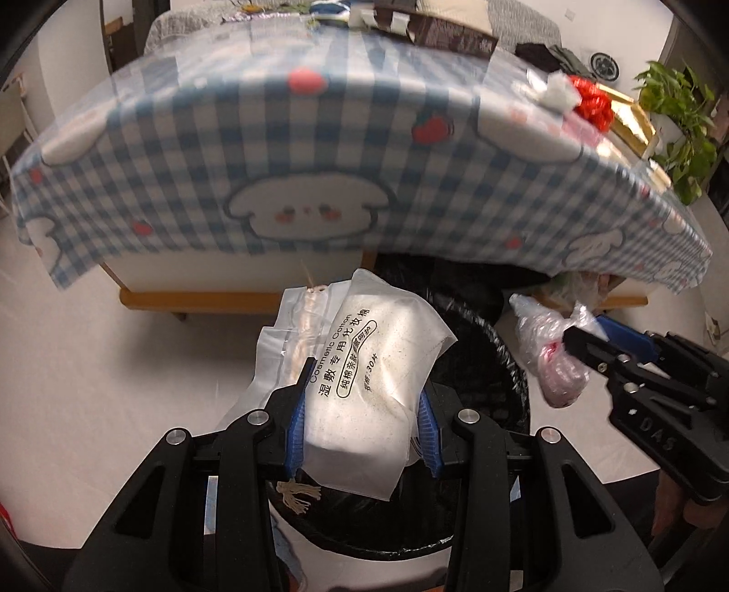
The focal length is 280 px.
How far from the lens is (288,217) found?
0.207 metres

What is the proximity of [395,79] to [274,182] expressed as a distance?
10.4 centimetres

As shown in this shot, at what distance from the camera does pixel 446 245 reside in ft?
0.830

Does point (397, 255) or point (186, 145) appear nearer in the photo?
point (186, 145)

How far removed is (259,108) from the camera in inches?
4.84

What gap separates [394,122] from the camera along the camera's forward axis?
14.0 centimetres

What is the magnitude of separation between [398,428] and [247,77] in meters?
0.183

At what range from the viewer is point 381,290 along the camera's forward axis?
0.114 m

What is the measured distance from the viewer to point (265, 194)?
0.182 m

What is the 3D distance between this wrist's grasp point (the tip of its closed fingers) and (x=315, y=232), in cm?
13.6

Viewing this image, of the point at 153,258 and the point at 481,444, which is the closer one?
the point at 481,444

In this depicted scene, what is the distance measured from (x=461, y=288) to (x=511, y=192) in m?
0.208

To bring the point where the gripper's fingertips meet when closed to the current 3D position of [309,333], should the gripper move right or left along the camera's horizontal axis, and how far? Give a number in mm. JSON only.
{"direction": "left", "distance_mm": 20}

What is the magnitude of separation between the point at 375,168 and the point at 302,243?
0.323 feet

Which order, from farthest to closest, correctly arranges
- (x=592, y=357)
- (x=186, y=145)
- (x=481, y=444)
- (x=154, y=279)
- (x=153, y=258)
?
1. (x=154, y=279)
2. (x=153, y=258)
3. (x=186, y=145)
4. (x=592, y=357)
5. (x=481, y=444)

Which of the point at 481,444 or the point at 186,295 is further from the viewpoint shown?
the point at 186,295

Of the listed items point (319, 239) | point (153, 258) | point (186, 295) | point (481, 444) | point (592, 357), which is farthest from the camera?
point (186, 295)

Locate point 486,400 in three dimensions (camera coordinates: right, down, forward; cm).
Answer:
(14.6, 11.9, 29.1)

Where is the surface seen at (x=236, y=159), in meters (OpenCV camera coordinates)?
(-0.081, -0.090, 0.152)

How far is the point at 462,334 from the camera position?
300mm

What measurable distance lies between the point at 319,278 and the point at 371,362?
0.875 feet

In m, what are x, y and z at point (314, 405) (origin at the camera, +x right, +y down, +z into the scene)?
(-0.016, 0.034, 0.086)

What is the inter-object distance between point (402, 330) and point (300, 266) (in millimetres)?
244

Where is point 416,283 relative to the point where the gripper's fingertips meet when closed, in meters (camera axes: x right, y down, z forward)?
(0.075, -0.057, 0.246)

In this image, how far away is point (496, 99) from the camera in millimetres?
135

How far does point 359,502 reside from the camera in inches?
9.65

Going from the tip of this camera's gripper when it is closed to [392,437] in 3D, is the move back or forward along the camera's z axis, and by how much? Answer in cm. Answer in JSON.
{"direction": "back", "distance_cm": 5.0}
